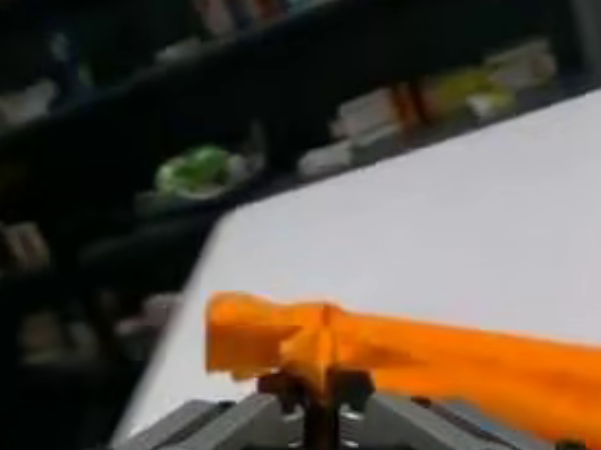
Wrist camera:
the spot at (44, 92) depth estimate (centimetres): 187.2
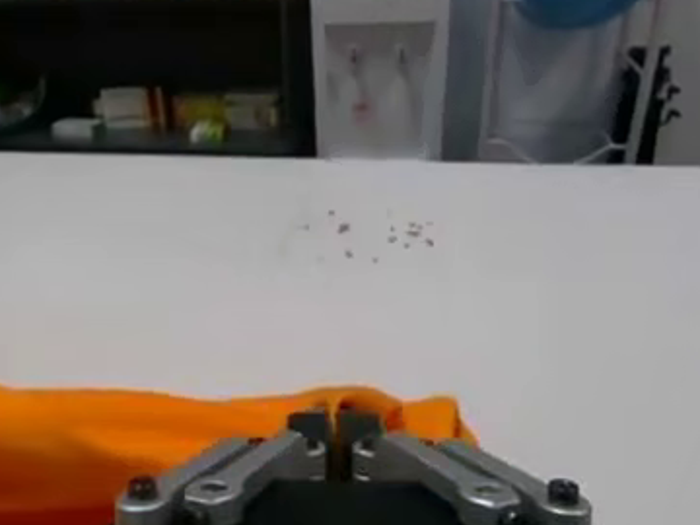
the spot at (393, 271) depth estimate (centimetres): 45.7
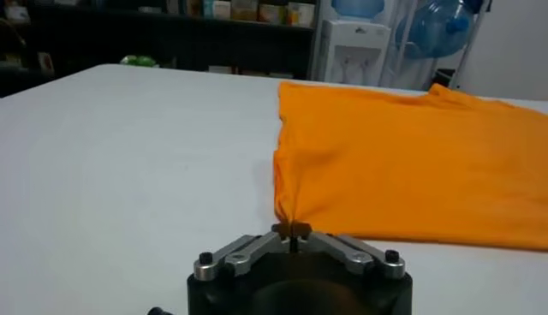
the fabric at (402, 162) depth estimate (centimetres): 32.4
